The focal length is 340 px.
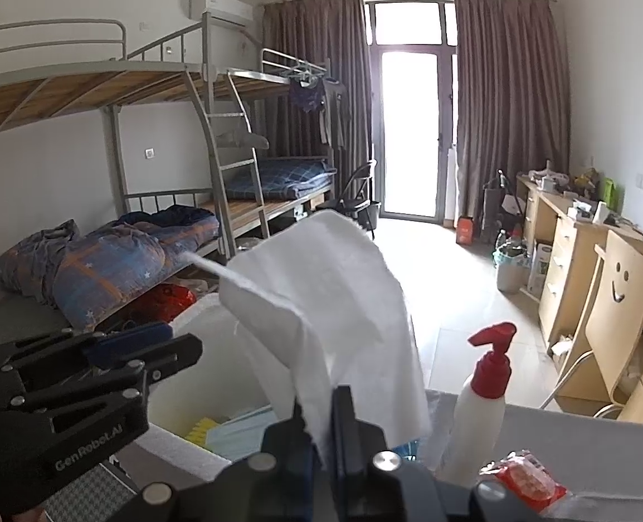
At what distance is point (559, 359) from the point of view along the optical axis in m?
1.32

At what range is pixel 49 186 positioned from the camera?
1.61 metres

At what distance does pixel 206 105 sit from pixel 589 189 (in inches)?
99.49

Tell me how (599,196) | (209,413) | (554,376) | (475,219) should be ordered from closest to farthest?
(209,413) < (554,376) < (599,196) < (475,219)

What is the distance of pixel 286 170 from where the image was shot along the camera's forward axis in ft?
10.75

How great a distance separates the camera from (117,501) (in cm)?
23.6

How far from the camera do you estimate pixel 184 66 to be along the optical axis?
1.44m

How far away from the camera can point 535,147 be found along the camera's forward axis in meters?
2.71

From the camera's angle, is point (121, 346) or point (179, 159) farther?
point (179, 159)

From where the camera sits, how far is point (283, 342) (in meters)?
0.12

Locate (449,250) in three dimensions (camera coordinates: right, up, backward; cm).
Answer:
(109.8, 11.2, -280.9)

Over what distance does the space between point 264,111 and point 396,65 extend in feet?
5.03

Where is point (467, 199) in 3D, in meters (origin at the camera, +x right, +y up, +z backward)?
(1.423, 0.642, -3.126)

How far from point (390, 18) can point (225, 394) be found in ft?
12.73

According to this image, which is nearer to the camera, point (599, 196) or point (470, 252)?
point (599, 196)

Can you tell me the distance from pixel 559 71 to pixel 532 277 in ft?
7.15

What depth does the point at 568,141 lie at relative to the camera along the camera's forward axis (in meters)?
2.51

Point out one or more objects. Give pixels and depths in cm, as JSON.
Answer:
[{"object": "white cloth", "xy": [338, 313], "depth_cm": 13.3}]
